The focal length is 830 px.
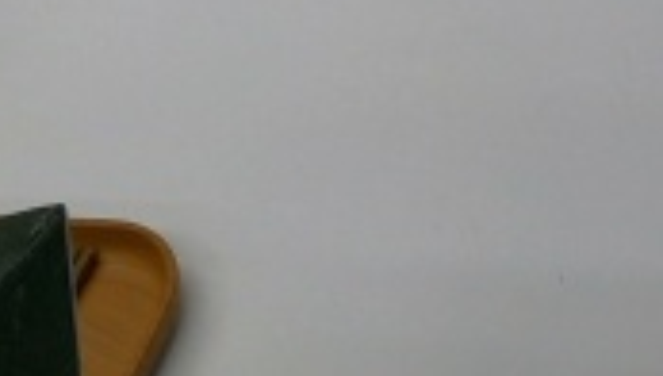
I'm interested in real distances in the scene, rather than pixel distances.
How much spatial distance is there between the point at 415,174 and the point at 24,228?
0.192 metres

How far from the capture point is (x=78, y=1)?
1.392ft

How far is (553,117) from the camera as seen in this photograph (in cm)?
27.9

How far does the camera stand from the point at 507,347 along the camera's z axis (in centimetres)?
21.5

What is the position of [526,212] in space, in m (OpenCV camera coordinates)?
(0.058, 0.008, 0.250)

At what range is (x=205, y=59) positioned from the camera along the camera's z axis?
0.354 meters

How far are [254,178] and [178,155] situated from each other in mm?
37

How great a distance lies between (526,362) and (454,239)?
0.159ft

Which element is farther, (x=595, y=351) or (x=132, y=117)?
(x=132, y=117)

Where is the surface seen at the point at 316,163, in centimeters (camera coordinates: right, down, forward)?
(-0.5, -0.8, 28.8)

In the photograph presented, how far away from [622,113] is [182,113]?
6.44 inches

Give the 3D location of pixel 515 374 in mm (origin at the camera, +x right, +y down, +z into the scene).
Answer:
(46, 47, 208)

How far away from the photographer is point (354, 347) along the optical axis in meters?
0.225

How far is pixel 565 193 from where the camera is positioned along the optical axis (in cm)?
25.2

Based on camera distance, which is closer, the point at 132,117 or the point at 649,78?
the point at 649,78

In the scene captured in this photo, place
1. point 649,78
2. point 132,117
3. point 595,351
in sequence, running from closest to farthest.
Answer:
point 595,351, point 649,78, point 132,117

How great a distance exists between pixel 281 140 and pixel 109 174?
6.6cm

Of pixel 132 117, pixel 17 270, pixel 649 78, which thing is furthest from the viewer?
pixel 132 117

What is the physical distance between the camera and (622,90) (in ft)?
0.927

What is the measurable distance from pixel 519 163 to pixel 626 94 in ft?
0.155

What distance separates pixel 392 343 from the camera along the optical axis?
0.223 metres

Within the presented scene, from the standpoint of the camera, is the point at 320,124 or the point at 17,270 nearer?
the point at 17,270

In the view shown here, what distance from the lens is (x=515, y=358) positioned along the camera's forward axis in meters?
0.212
